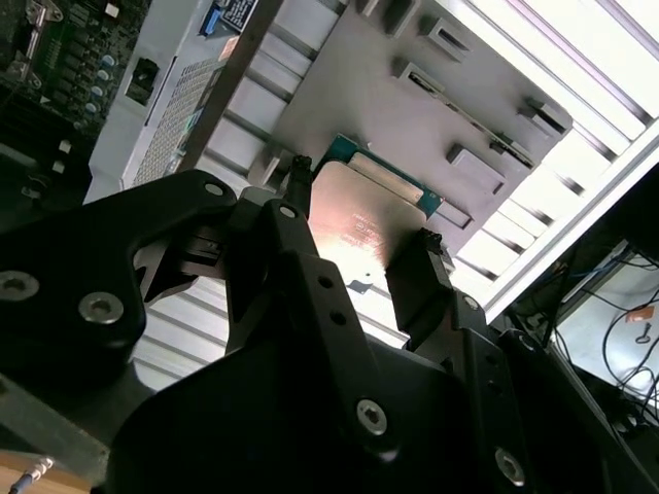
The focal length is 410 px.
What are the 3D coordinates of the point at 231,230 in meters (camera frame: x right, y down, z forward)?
(-0.024, -0.004, 0.104)

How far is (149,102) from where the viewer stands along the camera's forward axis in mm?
185

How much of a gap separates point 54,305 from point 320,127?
1.036 ft

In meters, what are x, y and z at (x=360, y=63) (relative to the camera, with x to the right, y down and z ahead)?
(0.027, -0.148, 0.330)

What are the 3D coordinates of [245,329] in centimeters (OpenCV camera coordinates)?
(-1.9, 1.9, 9.4)

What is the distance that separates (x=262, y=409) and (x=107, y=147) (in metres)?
0.175

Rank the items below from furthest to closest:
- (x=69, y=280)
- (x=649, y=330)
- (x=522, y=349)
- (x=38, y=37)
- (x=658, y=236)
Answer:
1. (x=649, y=330)
2. (x=658, y=236)
3. (x=38, y=37)
4. (x=522, y=349)
5. (x=69, y=280)

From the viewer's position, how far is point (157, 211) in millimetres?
90

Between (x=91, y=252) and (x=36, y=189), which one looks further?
(x=36, y=189)

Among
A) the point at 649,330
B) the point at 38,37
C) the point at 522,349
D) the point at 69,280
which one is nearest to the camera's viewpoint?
the point at 69,280

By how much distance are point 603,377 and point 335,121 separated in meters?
1.683

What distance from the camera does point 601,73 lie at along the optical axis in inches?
13.45

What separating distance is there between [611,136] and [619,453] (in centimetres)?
37.5

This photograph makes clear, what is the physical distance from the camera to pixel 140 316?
6.6 cm

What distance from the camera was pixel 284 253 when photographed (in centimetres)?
9.0

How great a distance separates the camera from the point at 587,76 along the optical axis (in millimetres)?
343

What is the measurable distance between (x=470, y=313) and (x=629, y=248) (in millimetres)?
1253

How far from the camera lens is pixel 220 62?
0.294 metres

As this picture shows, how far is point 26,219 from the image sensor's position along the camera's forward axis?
0.288 metres

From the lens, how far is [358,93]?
1.119 feet

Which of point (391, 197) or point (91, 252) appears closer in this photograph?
point (91, 252)

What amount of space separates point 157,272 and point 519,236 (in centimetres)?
39.8

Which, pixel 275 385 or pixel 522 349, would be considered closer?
pixel 275 385
